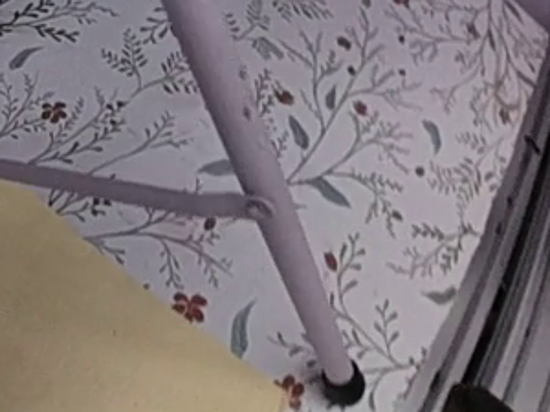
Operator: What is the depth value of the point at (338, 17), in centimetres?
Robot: ~44.6 centimetres
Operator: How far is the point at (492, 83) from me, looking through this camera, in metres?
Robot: ~0.493 metres
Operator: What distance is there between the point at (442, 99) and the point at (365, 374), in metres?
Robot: ~0.226 metres
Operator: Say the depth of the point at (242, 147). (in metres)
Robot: ~0.172 metres
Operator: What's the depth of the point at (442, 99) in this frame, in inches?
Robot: ~17.8 inches
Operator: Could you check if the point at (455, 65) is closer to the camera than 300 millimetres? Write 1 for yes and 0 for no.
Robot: 0
